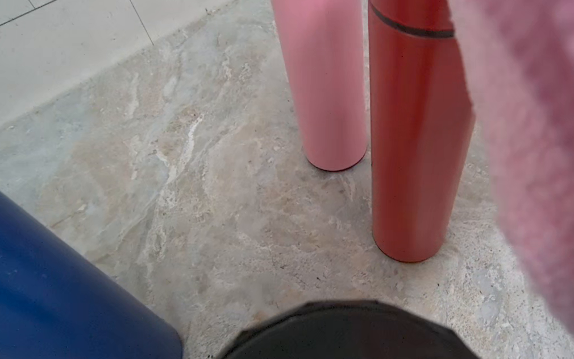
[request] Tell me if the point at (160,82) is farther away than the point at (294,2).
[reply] Yes
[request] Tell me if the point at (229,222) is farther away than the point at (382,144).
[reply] Yes
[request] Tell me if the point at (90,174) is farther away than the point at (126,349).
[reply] Yes
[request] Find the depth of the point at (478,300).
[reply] About 0.266 metres
